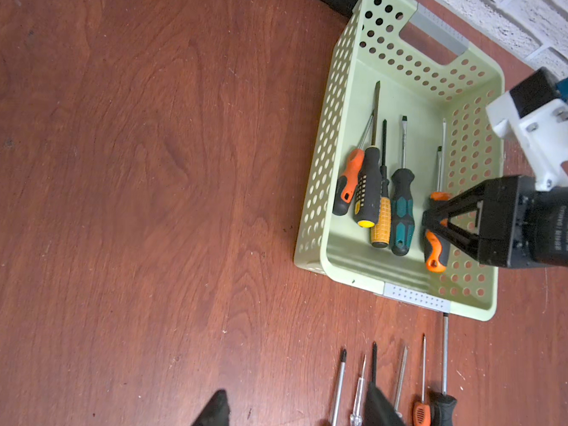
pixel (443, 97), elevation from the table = 0.018 metres
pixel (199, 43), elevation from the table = 0.000 metres
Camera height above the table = 0.286 metres
